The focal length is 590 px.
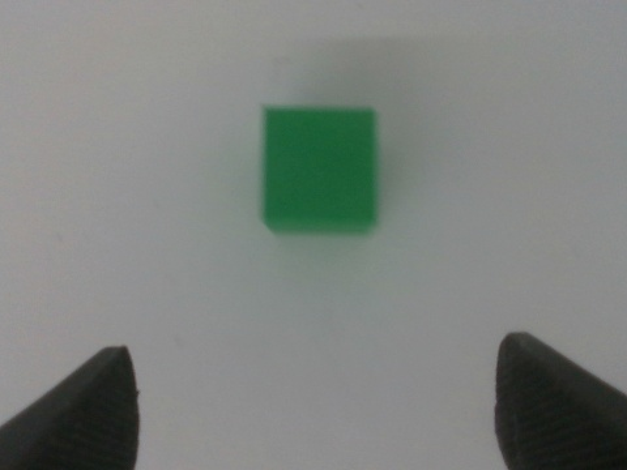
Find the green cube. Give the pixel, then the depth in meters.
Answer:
(320, 170), 0.254 meters

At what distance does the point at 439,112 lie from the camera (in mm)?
308

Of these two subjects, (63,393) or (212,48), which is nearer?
(63,393)

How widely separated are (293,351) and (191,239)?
78 mm

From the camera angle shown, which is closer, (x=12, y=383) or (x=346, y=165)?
(x=346, y=165)

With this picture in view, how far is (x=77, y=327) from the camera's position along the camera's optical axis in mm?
302

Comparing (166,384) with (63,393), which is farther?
(166,384)

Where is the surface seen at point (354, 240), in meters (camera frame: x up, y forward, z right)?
(-0.003, 0.303, 0.021)

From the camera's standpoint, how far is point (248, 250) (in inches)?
12.00

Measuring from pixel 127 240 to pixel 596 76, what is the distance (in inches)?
10.09

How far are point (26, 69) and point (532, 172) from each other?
272mm

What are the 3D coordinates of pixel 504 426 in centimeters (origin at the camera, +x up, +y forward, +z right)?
(-3.7, 11.5, 3.7)

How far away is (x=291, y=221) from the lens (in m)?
0.254

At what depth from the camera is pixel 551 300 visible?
294 millimetres

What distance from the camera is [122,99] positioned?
12.43 inches

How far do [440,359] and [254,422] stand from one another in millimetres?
98

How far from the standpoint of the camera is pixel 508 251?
298 millimetres

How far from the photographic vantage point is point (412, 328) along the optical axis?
29.6 centimetres
